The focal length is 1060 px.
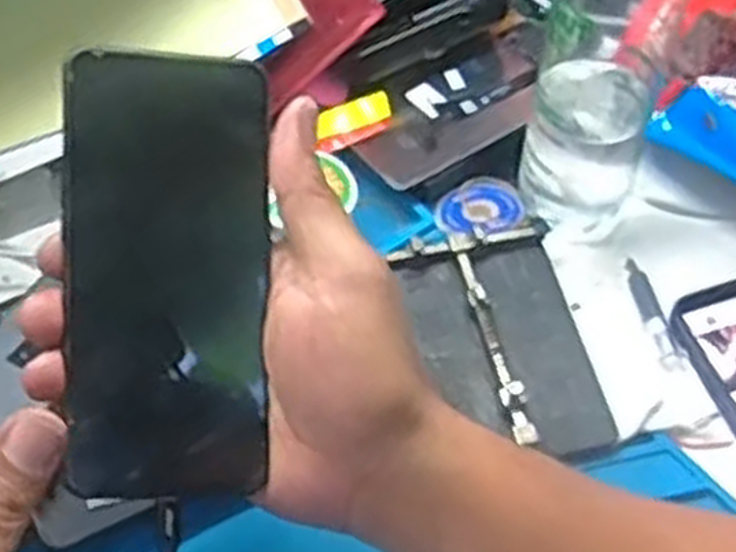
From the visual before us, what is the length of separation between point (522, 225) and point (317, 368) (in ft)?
0.755

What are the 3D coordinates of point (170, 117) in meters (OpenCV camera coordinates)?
(-0.070, -0.055, 0.385)

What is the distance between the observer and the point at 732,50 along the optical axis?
23.01 inches

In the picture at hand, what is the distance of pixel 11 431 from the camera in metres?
0.330

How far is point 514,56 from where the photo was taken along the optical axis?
651 millimetres

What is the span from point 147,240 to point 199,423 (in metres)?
0.068

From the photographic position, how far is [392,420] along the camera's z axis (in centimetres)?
35.7

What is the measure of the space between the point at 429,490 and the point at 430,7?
0.371 meters

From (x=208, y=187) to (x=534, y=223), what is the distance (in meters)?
0.235

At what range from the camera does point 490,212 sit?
569 mm

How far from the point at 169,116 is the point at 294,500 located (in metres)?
0.144

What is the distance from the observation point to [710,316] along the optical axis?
529 mm

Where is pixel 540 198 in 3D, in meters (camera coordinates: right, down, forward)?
(0.093, -0.040, 0.581)

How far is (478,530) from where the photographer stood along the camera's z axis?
1.189 feet

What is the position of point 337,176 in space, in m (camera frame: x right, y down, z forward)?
(-0.016, -0.049, 0.549)

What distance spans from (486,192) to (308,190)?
22.4 cm

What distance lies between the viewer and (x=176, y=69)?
15.24 inches

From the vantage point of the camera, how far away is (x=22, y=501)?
0.327 meters
